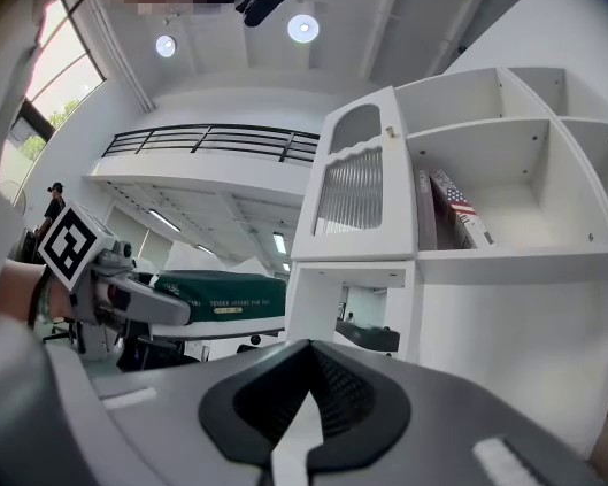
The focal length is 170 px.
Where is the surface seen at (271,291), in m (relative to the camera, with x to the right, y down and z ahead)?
(-0.042, 0.062, 0.215)

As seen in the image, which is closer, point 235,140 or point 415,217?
point 415,217

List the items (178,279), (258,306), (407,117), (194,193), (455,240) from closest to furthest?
1. (178,279)
2. (258,306)
3. (455,240)
4. (407,117)
5. (194,193)

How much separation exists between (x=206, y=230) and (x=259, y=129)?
3.01m

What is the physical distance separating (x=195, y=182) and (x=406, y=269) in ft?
8.87

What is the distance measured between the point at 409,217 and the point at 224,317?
32.5 centimetres

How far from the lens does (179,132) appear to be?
2624 millimetres

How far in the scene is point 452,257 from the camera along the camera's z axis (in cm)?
22.4

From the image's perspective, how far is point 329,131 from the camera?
0.59 metres

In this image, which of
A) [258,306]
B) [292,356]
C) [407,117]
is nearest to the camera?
[292,356]

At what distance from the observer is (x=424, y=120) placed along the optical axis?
51.2cm

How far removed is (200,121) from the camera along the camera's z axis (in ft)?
8.96

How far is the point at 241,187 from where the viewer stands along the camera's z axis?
2.14 m

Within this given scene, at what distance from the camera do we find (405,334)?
0.741 feet

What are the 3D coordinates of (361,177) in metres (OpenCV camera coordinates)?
(0.141, -0.165, 0.409)

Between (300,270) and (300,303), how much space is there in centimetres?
8.6

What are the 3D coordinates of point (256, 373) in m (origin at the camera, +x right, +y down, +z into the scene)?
(-0.021, 0.057, 0.063)

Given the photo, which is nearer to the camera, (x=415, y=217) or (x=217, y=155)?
(x=415, y=217)

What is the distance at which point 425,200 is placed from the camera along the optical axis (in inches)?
13.87

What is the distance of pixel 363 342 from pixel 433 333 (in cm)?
42.2

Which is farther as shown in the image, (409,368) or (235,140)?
(235,140)

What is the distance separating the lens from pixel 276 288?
0.22 metres

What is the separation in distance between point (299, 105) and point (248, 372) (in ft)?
13.07
